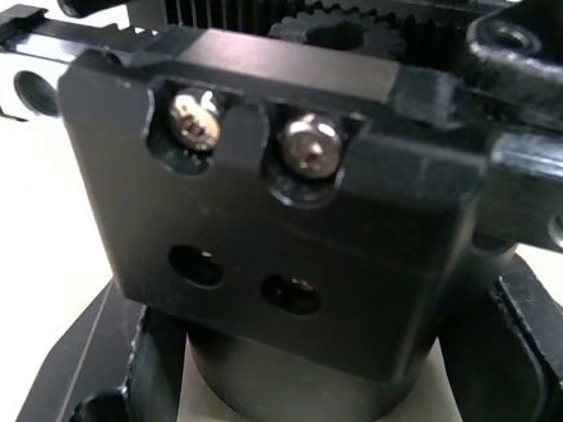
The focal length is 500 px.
[request] Range to the point at <456, 5>? Use centimetres. No need to be exact. Number only.
[reply] 6
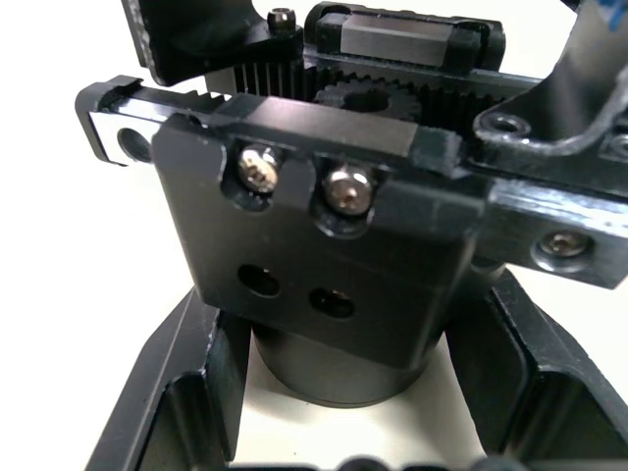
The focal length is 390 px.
[request] Range to the point at <341, 392>? Use centimetres. No need to be exact. Number only.
[reply] 8
